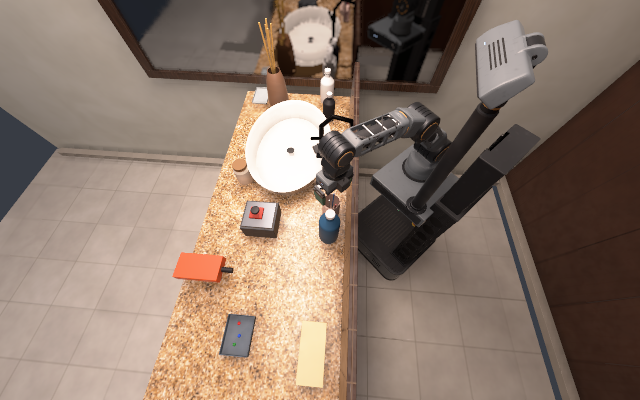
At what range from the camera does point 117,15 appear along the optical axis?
1.247 meters

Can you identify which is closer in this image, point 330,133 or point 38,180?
point 330,133

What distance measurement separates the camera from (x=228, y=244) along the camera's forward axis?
105.5 cm

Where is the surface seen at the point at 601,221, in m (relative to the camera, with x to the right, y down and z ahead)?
(1.610, 0.123, 1.402)

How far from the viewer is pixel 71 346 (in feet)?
5.332

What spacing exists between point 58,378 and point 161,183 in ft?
4.811

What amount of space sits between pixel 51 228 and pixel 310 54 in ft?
8.201

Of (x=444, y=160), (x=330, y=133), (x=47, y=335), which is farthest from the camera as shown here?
(x=47, y=335)

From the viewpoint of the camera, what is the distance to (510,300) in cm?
176.1

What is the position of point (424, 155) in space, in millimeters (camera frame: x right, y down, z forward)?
(438, -186, 1026)

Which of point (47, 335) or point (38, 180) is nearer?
point (47, 335)

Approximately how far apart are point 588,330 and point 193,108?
9.588 ft

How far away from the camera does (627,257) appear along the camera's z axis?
4.162 feet

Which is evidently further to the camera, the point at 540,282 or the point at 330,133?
the point at 540,282

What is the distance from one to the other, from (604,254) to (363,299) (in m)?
1.402

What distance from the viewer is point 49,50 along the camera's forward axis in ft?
4.972

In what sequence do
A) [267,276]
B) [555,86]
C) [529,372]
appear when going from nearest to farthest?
[267,276] < [555,86] < [529,372]

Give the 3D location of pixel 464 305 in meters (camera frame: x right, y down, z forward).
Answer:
(1.029, 0.752, 1.745)

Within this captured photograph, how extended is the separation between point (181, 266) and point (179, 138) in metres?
1.650

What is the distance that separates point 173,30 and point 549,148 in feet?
8.340

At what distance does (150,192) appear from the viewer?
2194 mm

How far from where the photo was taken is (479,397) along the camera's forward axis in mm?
1496

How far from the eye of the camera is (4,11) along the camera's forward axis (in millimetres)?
1336
